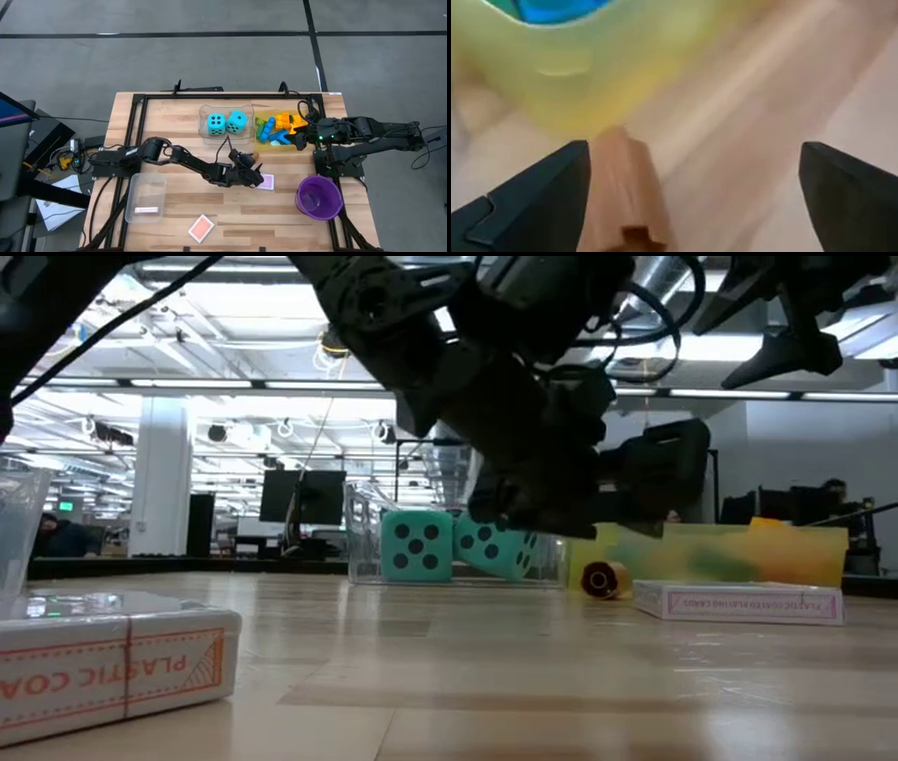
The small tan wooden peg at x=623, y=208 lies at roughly 5 inches from the camera.
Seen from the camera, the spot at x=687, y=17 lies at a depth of 7 inches.
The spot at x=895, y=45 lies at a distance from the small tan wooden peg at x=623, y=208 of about 7 inches.
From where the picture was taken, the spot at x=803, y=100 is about 8 inches away.
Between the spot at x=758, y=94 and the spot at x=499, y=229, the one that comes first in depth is the spot at x=499, y=229.
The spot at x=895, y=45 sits 9 inches from the camera.
